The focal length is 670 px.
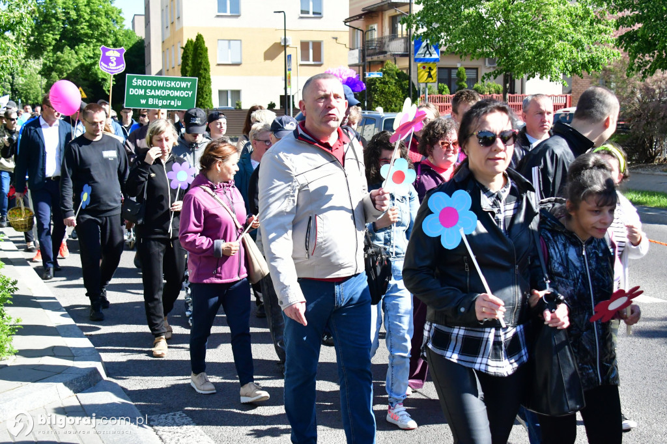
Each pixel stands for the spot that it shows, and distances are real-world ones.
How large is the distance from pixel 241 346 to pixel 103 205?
287 cm

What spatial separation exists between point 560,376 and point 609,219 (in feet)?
2.29

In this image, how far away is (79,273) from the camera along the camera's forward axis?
8930mm

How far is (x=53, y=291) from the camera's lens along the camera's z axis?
7.90 m

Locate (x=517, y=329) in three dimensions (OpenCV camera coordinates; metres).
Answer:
(0.76, 0.45, 2.78)

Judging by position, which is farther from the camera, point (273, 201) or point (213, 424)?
point (213, 424)

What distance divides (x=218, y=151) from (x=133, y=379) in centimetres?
190

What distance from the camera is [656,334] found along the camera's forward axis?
6055 millimetres

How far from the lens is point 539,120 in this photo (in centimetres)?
582

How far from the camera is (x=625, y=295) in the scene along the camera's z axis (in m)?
2.79

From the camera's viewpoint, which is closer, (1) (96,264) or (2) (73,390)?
(2) (73,390)

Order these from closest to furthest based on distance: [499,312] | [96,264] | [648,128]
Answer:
[499,312], [96,264], [648,128]

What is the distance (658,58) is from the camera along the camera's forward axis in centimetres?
1559

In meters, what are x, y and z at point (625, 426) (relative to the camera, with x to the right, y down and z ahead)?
(1.80, 1.26, 4.14)

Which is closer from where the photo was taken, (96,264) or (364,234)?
(364,234)

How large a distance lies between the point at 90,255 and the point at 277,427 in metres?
3.33

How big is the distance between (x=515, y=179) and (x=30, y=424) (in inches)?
125

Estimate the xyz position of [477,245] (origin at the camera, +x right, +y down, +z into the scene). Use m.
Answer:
(0.58, 0.09, 2.70)

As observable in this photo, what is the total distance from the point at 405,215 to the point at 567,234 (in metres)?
1.76

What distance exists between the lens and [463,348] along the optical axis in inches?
107

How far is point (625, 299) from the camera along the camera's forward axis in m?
2.77

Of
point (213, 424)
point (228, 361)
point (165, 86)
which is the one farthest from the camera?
point (165, 86)

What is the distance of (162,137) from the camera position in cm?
598
